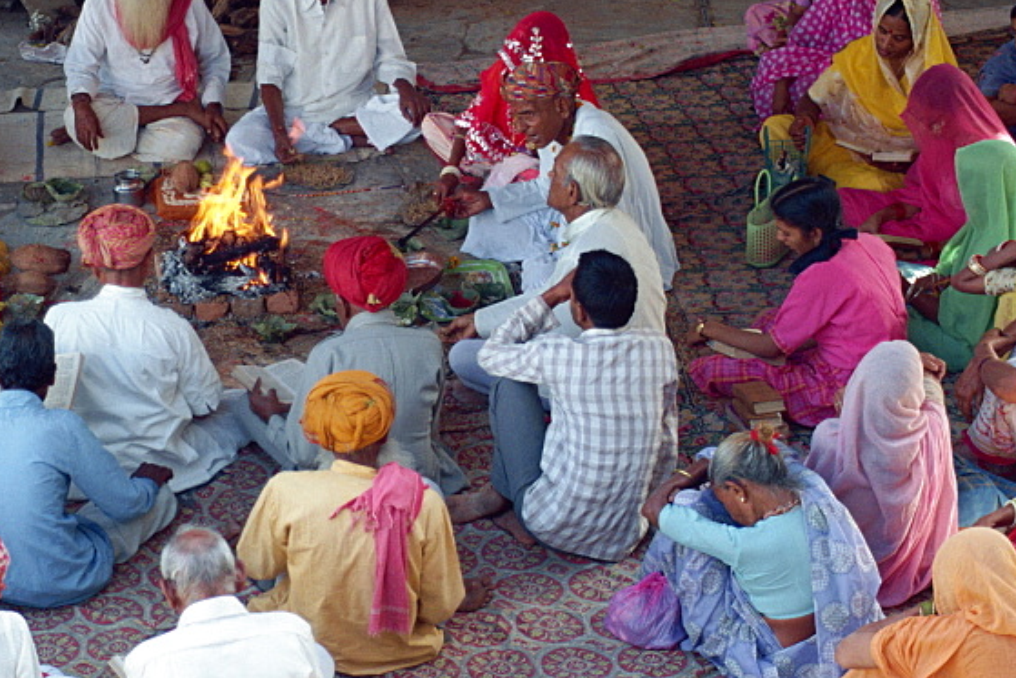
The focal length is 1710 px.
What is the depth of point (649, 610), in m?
5.258
